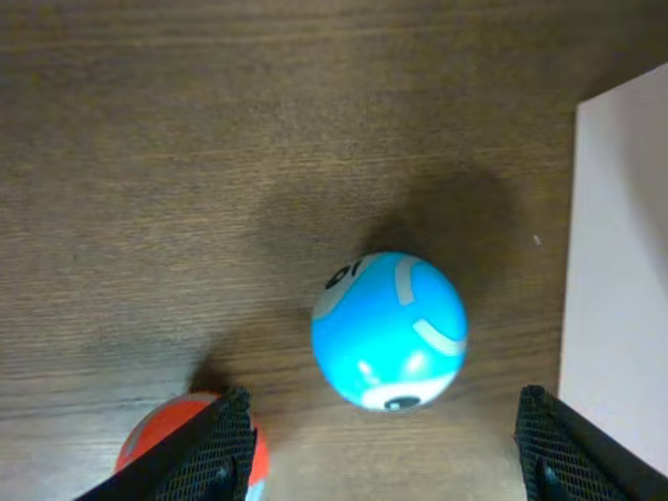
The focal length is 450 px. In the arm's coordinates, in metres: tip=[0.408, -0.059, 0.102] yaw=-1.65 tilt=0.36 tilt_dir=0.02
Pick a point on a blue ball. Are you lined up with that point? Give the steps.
Blue ball: pixel (390, 327)
Spot straight below the gripper: (393, 334)
Offset right in the image ~ -0.001 m
Offset up in the image ~ 0.002 m
Image right, in the arm's axes = (cos(yaw), sin(yaw)) = (cos(-1.65), sin(-1.65)) = (-0.079, -0.997)
Image up, in the arm's axes = (-sin(yaw), cos(yaw)) = (0.997, -0.079)
Move = offset right * image right + offset up * image up = -0.001 * (-0.079, -0.997) + 0.002 * (0.997, -0.079) = (0.002, 0.001) m
Goal = tip + move = (0.408, -0.059) + (0.002, 0.001) = (0.410, -0.058) m
Length of the move = sqrt(0.002**2 + 0.001**2) = 0.002 m
Lined up (within 0.02 m)? 0.002 < 0.02, so yes
